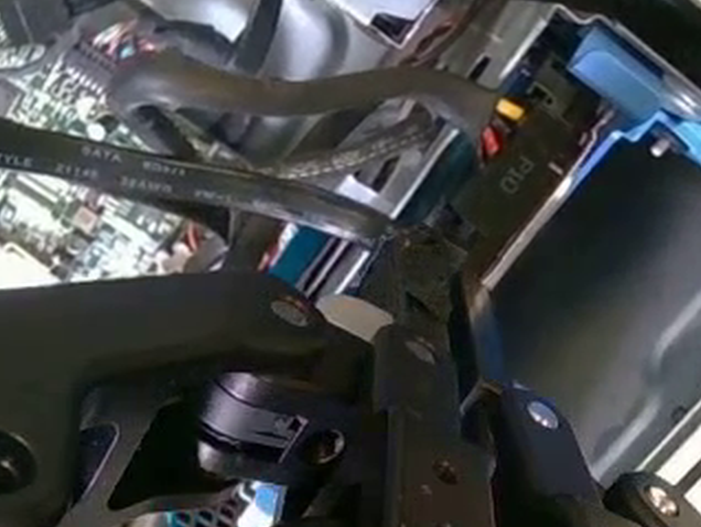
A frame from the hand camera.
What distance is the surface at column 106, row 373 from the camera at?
Depth: 8.5 cm.
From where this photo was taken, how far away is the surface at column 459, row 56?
20.5 cm or so.
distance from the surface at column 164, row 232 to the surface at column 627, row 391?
17.3 cm
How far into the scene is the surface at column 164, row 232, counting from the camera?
Roughly 30.6 cm from the viewpoint.
